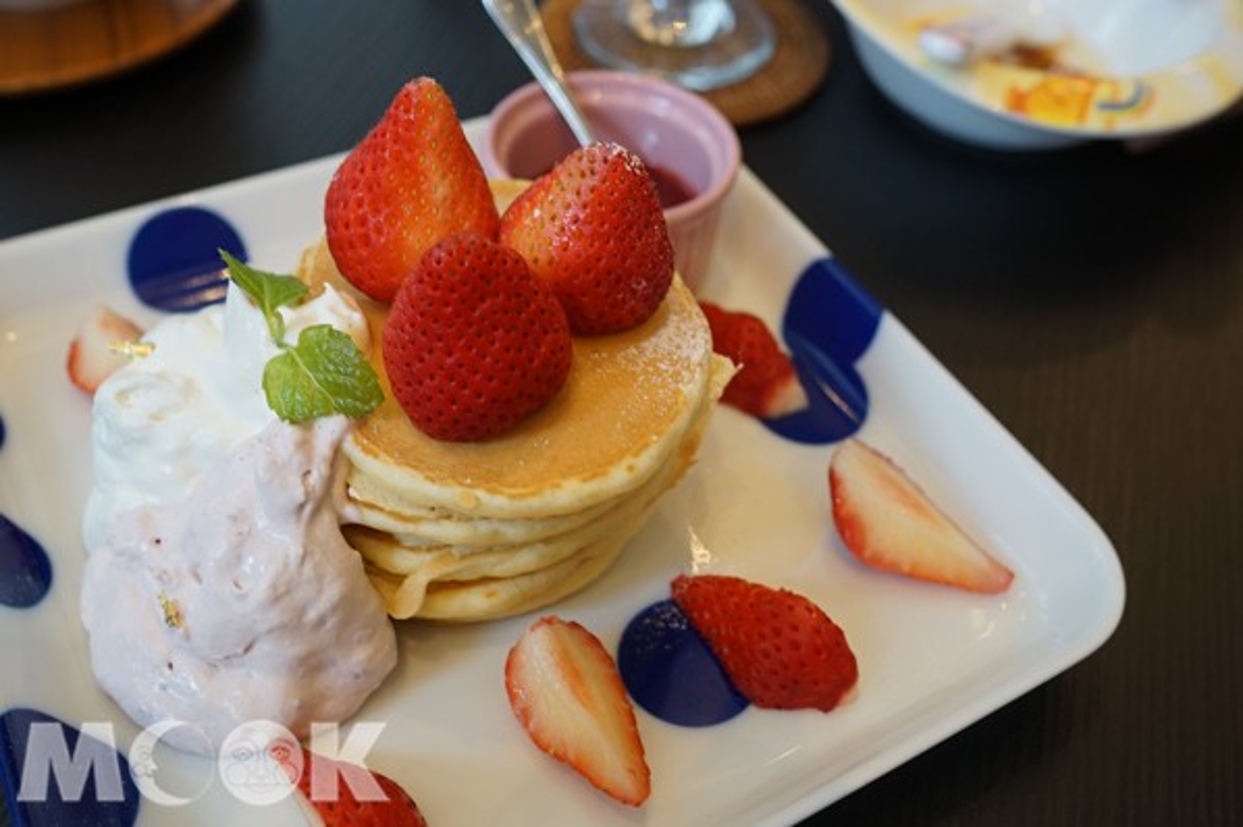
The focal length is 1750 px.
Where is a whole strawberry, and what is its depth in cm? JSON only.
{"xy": [406, 192], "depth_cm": 38.5}
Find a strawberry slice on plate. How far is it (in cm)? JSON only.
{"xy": [578, 707], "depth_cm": 38.2}
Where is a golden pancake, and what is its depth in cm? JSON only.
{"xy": [529, 470], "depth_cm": 37.5}
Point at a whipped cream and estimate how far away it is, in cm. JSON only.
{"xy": [223, 541], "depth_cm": 36.7}
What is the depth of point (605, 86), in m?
0.508
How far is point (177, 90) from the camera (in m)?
0.574
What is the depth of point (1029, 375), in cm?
50.9
